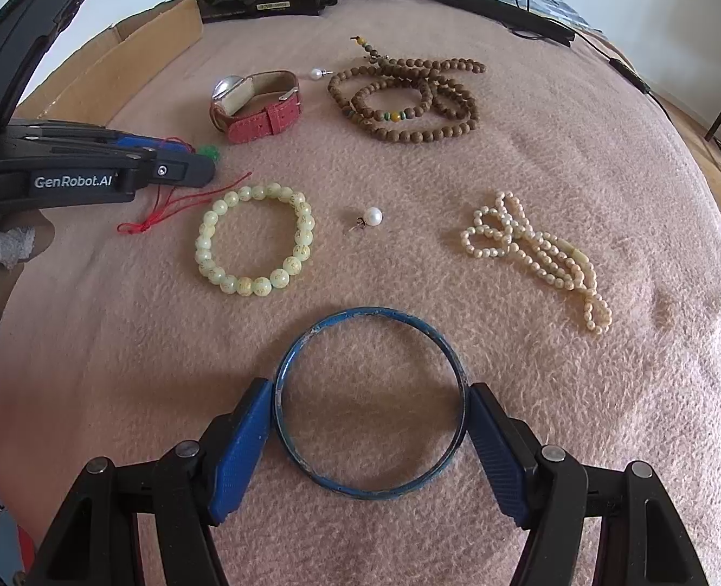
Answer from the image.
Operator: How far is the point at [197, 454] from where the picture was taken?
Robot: 69 millimeters.
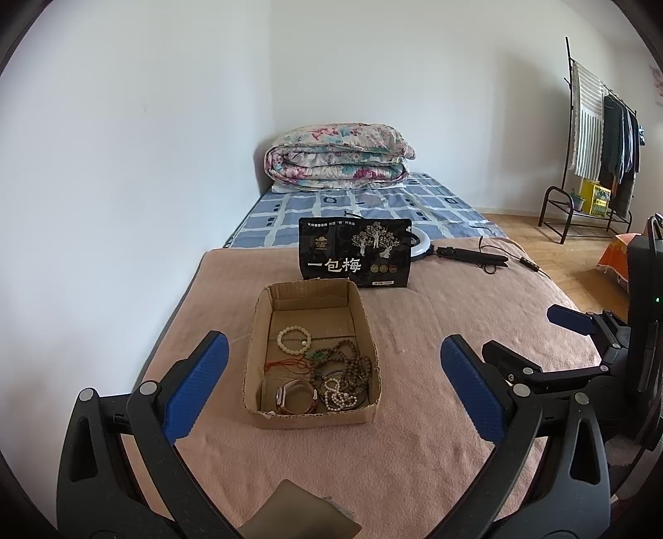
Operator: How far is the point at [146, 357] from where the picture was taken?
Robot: 373 millimeters.
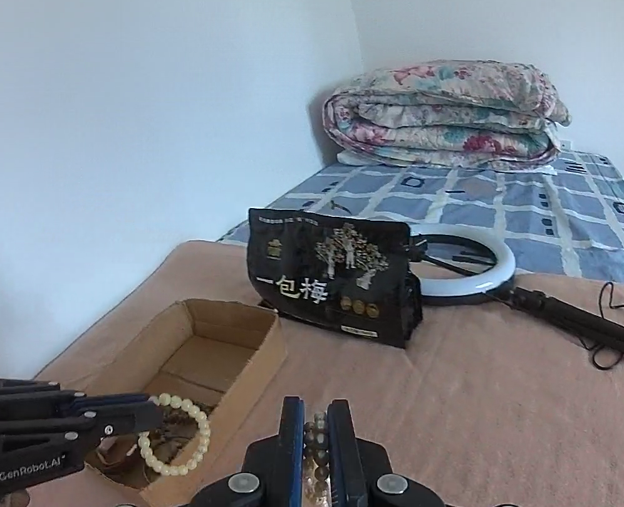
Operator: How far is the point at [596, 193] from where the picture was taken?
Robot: 843 millimeters.
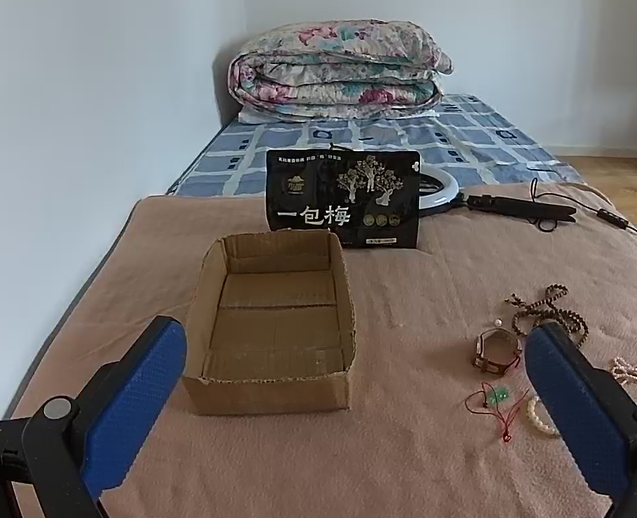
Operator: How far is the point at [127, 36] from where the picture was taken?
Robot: 650 millimeters.
